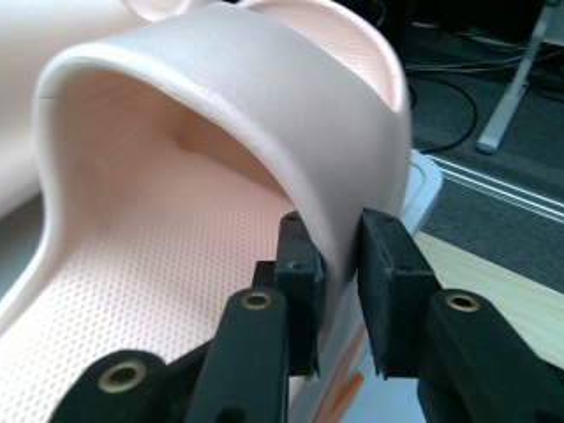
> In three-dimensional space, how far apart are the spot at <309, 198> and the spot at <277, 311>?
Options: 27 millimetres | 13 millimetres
27 millimetres
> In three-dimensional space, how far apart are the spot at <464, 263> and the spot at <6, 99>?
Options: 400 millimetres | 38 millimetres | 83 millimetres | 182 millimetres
400 millimetres
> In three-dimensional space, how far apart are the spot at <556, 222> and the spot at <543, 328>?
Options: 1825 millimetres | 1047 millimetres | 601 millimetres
1047 millimetres
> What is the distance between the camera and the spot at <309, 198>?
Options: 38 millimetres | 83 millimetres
83 millimetres
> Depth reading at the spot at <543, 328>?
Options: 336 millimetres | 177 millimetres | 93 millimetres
336 millimetres
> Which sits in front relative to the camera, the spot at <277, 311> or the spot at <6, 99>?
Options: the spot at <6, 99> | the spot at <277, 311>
the spot at <277, 311>
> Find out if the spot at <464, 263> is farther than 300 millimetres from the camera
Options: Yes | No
Yes
